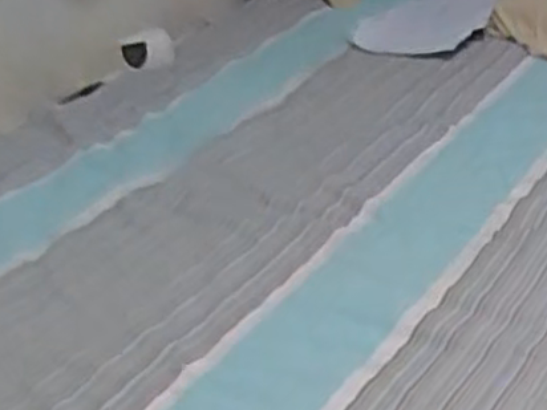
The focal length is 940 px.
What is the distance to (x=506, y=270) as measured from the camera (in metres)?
1.00

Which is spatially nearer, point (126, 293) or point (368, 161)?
point (126, 293)

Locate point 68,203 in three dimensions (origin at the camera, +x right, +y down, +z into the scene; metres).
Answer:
(-0.288, -0.001, 1.351)

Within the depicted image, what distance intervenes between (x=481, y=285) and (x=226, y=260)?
11.88 inches

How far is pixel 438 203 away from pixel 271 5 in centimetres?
90.4

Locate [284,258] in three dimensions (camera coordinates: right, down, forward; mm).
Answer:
(14, 63, 1107)

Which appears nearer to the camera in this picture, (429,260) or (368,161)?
(429,260)

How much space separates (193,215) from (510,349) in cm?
47.6

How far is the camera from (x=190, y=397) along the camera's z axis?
0.89m

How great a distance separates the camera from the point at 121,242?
3.761 feet

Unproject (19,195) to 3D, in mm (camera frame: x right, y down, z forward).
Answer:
(-344, -11, 1303)

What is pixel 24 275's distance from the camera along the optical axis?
1.09m

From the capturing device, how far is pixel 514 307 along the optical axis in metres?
0.94

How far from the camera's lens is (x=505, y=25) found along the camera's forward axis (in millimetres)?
1562

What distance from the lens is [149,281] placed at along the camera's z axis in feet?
3.46

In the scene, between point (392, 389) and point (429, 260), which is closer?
point (392, 389)

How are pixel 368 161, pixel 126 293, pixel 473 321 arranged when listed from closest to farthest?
1. pixel 473 321
2. pixel 126 293
3. pixel 368 161

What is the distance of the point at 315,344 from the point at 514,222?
0.31 meters

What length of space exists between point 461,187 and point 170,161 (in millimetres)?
444

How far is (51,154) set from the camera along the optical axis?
4.740ft

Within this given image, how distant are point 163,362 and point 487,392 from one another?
322 millimetres

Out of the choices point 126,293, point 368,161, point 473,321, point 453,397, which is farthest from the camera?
point 368,161

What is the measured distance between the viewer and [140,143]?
4.716 ft
